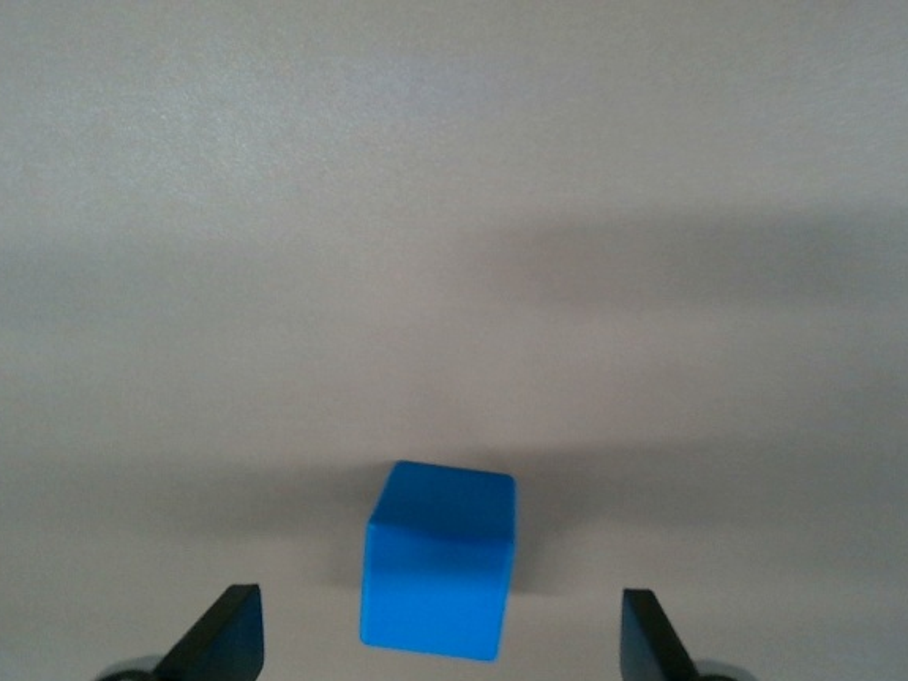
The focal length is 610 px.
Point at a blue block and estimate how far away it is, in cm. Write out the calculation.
Position in the image: (441, 533)
Edges: (426, 651), (450, 468)
Apparent size = √((450 − 426)² + (651 − 468)²) = 185 px
Real size ≈ 6.7 cm
Distance from the camera = focal length × real size ÷ apparent size = 610 × 6.7 ÷ 185 = 22.1 cm
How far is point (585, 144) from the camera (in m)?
0.21
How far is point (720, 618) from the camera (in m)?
0.26
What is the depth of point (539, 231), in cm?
21.5
